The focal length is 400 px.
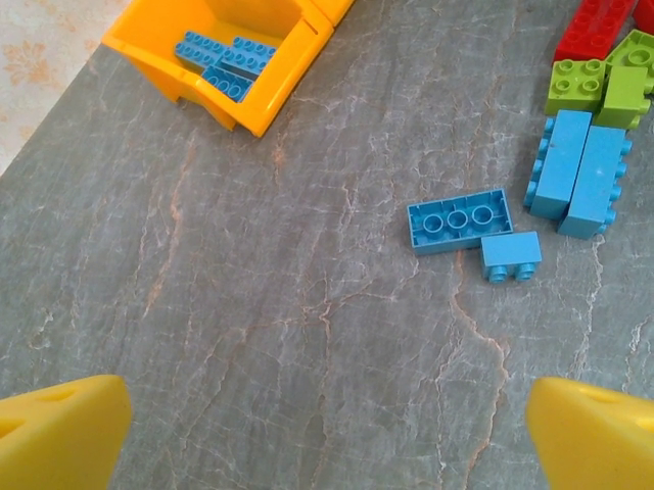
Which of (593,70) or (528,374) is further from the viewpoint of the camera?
(593,70)

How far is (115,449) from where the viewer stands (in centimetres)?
8.9

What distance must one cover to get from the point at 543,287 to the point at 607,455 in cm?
21.1

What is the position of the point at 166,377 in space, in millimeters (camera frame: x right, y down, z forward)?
(-128, 108, 328)

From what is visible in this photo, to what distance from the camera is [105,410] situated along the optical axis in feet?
0.278

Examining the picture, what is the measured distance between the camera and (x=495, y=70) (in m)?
0.319

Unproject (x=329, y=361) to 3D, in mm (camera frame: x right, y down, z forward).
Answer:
(5, 83, 288)

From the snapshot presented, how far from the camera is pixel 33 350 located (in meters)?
0.385

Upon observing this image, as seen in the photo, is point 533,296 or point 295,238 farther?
point 295,238

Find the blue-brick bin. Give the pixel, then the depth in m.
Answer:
[226, 57], 0.389 m

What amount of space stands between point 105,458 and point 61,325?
362 mm

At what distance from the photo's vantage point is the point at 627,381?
229mm

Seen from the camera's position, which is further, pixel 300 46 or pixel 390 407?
pixel 300 46

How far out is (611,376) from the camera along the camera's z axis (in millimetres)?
232

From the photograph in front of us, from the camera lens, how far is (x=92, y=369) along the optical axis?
0.355 meters

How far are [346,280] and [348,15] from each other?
0.265 meters

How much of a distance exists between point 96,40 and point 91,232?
0.293 meters

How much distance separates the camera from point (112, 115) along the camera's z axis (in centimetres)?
45.9
